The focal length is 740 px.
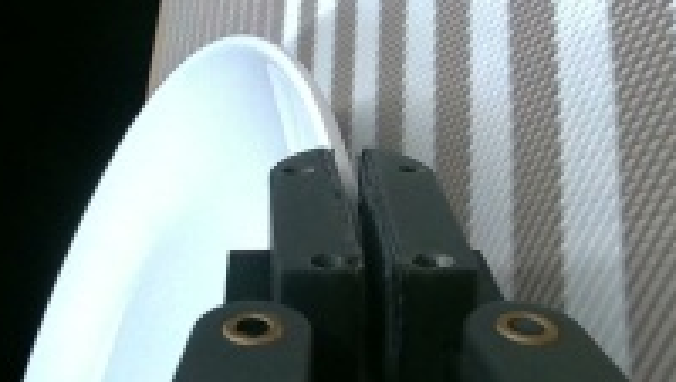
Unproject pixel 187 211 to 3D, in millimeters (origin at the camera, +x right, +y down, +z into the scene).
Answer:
(-47, 6, 228)

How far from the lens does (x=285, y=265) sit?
77 millimetres

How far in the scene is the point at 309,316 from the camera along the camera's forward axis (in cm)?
7.8

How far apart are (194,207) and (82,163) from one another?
88.0cm

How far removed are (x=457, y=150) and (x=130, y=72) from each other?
3.276 ft

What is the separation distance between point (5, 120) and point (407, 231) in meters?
1.013

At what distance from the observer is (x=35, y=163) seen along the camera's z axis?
3.289ft

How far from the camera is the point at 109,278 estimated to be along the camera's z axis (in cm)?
24.4

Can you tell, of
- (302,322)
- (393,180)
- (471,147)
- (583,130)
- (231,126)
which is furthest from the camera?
(231,126)

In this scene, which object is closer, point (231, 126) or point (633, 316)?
point (633, 316)

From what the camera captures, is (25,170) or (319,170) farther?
(25,170)

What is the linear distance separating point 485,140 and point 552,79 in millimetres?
18

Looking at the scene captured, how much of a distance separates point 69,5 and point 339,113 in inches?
37.09

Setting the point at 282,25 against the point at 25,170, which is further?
the point at 25,170

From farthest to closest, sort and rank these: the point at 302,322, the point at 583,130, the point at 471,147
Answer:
1. the point at 471,147
2. the point at 583,130
3. the point at 302,322

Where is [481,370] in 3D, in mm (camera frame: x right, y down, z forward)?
(12, 16, 66)

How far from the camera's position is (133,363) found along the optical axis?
0.229 metres

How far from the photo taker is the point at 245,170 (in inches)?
8.07

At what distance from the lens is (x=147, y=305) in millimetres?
233

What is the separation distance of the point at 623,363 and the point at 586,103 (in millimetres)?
42

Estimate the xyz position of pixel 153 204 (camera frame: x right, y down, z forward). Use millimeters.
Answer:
(-61, 4, 237)

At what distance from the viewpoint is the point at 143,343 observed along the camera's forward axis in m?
0.229

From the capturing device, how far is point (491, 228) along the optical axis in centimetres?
13.7
